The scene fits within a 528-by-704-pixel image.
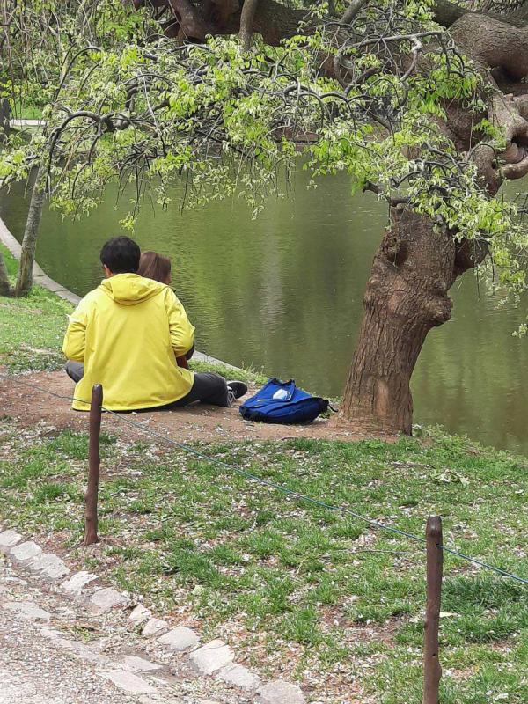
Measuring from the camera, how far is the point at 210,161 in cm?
891

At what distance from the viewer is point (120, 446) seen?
7934 mm

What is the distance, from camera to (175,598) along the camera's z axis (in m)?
5.31

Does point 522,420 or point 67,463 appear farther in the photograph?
point 522,420

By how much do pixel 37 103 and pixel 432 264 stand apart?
7281 mm

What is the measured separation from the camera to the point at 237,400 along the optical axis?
10.6 m

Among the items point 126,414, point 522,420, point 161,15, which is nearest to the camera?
point 126,414

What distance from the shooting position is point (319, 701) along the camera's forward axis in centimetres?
429

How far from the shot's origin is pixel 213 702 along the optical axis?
4332 mm

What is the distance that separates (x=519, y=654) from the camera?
4434 millimetres

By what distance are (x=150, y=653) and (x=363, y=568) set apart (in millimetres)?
1337

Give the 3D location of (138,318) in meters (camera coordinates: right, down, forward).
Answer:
(-1.06, -0.29, 8.00)

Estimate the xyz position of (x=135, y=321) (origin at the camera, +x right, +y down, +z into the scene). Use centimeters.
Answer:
(-108, -26, 798)

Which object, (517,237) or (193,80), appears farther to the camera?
(517,237)

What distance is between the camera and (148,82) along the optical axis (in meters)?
6.85

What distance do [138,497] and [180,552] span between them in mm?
1069

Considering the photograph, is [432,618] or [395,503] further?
[395,503]

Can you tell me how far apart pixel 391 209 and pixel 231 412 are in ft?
8.47

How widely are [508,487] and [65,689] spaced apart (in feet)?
15.2

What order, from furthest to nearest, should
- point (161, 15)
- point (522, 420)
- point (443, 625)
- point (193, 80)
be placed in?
point (522, 420) > point (161, 15) > point (193, 80) > point (443, 625)

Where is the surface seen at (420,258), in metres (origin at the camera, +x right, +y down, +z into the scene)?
(1.53, -0.92, 9.29)

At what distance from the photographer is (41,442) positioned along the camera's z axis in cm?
805

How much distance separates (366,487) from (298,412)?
8.39 feet
